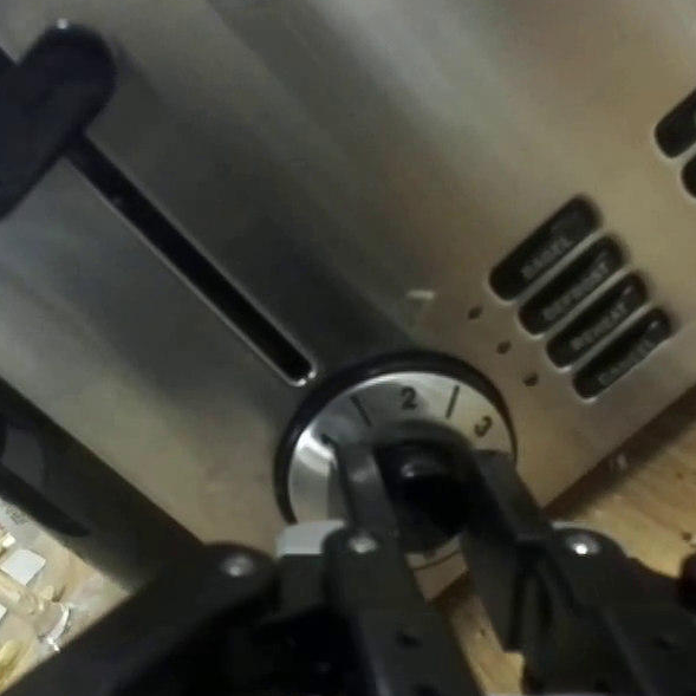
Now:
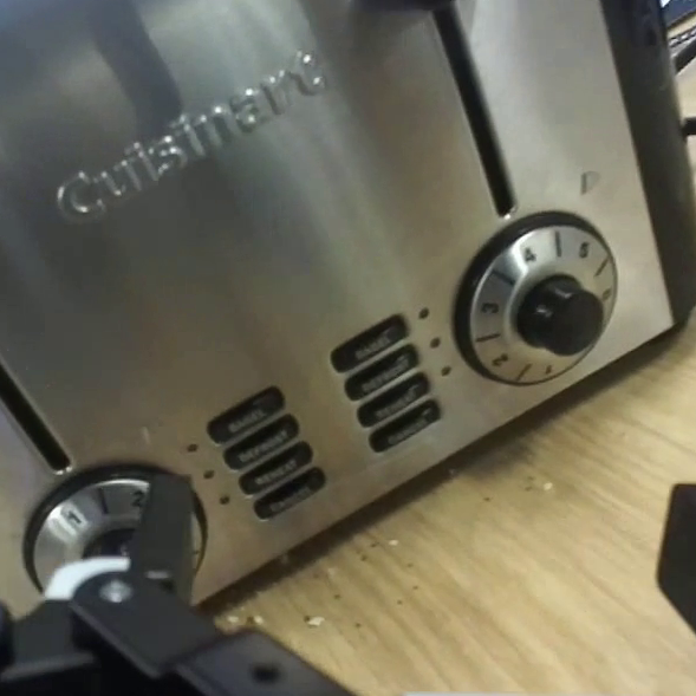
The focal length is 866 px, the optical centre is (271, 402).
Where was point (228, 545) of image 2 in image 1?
[544, 444]
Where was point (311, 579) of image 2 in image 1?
[672, 481]
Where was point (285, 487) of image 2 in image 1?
[614, 346]
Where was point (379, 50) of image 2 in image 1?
out of view
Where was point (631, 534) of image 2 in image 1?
out of view
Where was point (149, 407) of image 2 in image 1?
[405, 265]
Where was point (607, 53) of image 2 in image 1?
out of view
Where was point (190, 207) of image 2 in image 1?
out of view
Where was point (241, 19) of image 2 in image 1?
out of view
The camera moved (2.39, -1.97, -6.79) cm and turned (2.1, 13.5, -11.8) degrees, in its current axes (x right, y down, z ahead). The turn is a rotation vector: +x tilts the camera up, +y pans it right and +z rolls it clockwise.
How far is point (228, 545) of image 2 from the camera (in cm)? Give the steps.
Same point in image 1: (544, 444)
Lens distortion: small
With the camera's turn undone = (544, 444) rotated by (-2.1, -13.5, 11.8) degrees = (317, 506)
Parallax in x = 317 - 228 = 89 px
Pixels from centre = 317 - 271 = 46 px
Depth = (focal length * move right - pixels from centre * move ahead) / parallax = (866 * 2.39 - 46 * (-6.79)) / 89 = (2069.74 - (-312.34)) / 89 = 2382.08 / 89 = 26.8 cm
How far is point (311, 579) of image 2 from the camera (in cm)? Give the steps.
Same point in image 1: (672, 481)
Lens distortion: small
With the camera's turn undone = (672, 481) rotated by (-2.1, -13.5, 11.8) degrees = (422, 561)
Parallax in x = 422 - 311 = 111 px
Pixels from centre = 422 - 271 = 151 px
Depth = (focal length * move right - pixels from centre * move ahead) / parallax = (866 * 2.39 - 151 * (-6.79)) / 111 = (2069.74 - (-1025.29)) / 111 = 3095.03 / 111 = 27.9 cm
